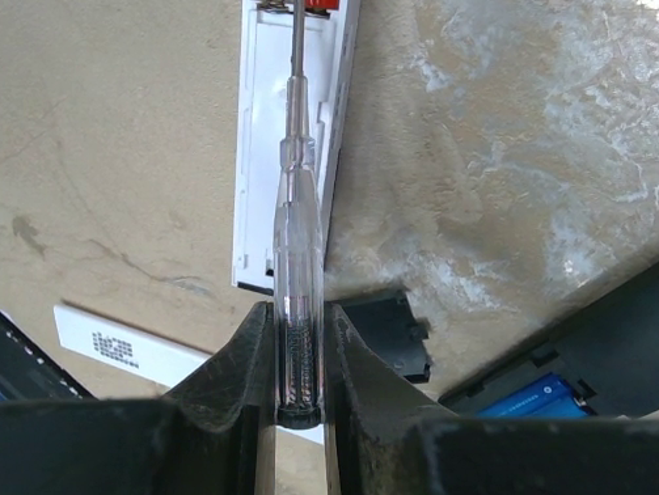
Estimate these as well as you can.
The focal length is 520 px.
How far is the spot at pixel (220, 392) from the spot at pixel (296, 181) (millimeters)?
58 millimetres
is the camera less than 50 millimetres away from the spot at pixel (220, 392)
no
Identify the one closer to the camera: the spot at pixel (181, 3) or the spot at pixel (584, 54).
the spot at pixel (584, 54)
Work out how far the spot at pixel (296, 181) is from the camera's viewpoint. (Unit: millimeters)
124 millimetres
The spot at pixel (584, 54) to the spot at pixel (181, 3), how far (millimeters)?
124 millimetres
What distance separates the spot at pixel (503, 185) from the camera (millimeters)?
160 millimetres
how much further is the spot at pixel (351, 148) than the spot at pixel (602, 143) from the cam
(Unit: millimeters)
25 millimetres
